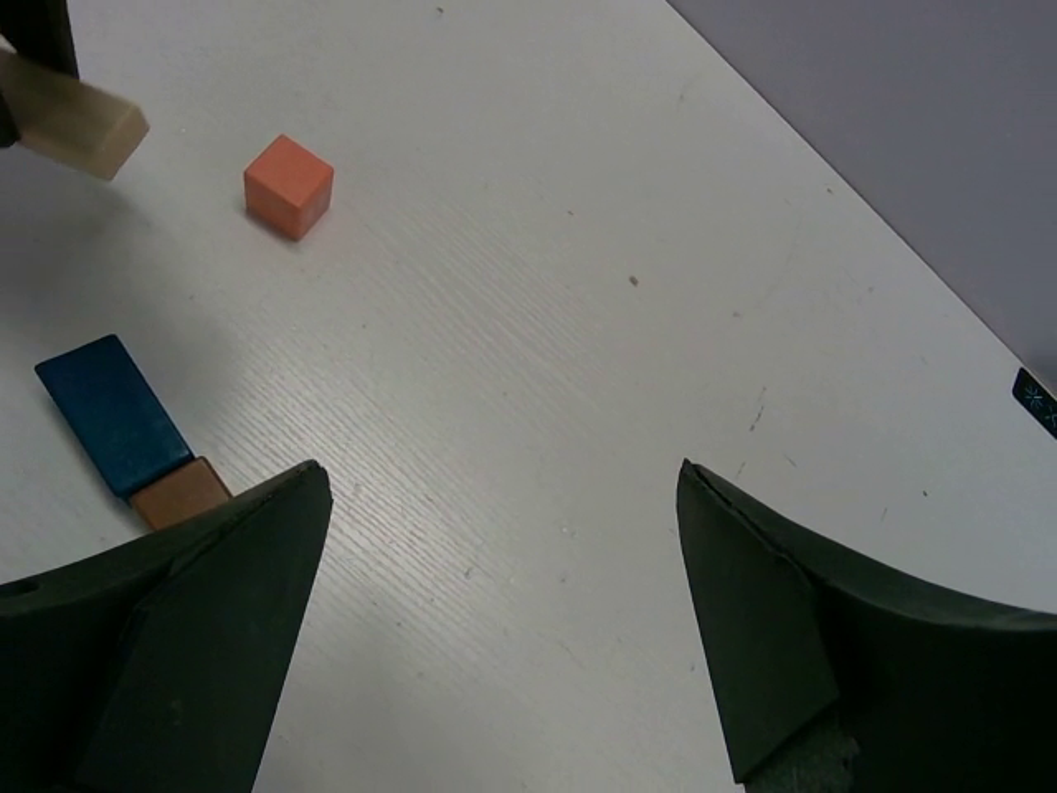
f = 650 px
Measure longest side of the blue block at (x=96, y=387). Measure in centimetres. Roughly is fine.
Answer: 6 cm
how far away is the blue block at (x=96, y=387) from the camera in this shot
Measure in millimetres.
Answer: 243 mm
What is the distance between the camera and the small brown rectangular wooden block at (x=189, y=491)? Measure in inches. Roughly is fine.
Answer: 10 in
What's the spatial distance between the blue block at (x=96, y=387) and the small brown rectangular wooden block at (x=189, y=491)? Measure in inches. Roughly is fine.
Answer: 2 in
